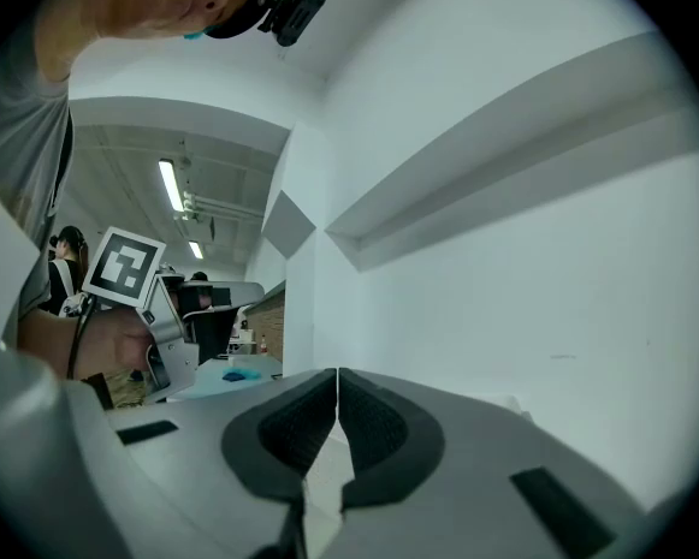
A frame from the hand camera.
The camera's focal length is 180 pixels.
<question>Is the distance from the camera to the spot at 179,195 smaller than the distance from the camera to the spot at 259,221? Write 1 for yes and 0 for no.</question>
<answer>1</answer>
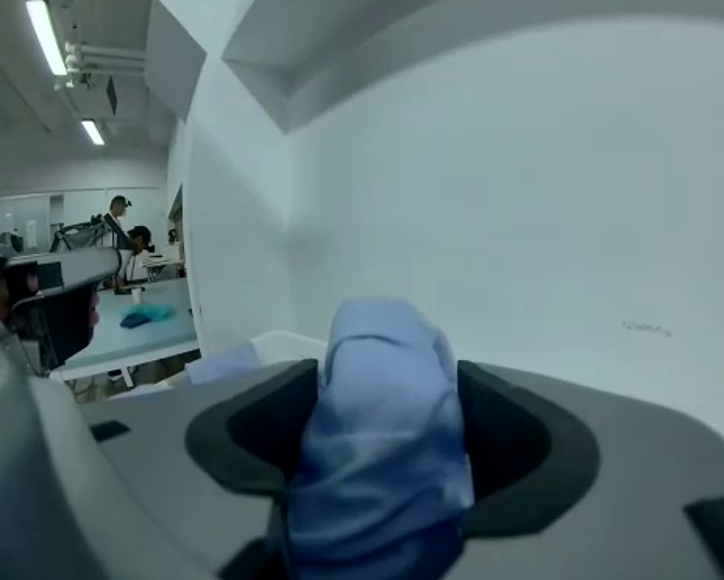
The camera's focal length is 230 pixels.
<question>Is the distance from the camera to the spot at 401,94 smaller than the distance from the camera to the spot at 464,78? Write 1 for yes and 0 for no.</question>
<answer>0</answer>
